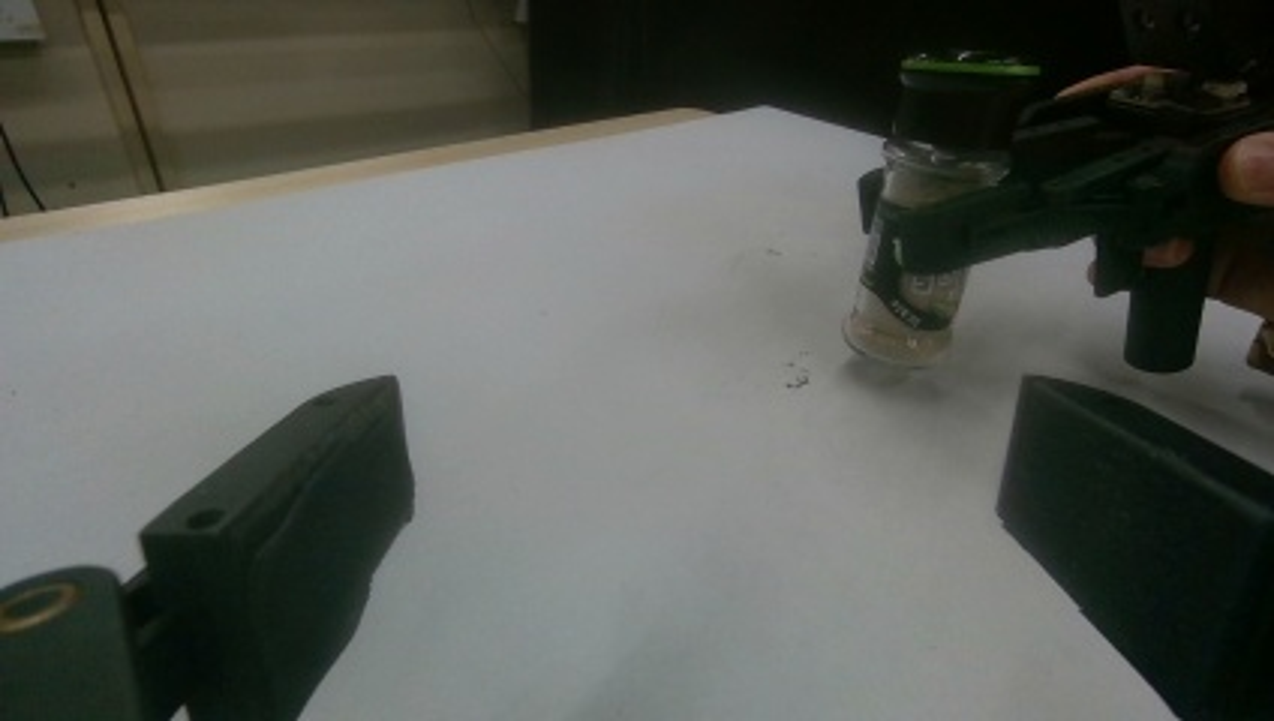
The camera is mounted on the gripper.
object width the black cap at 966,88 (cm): 3.5
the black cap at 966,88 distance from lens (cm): 20.3
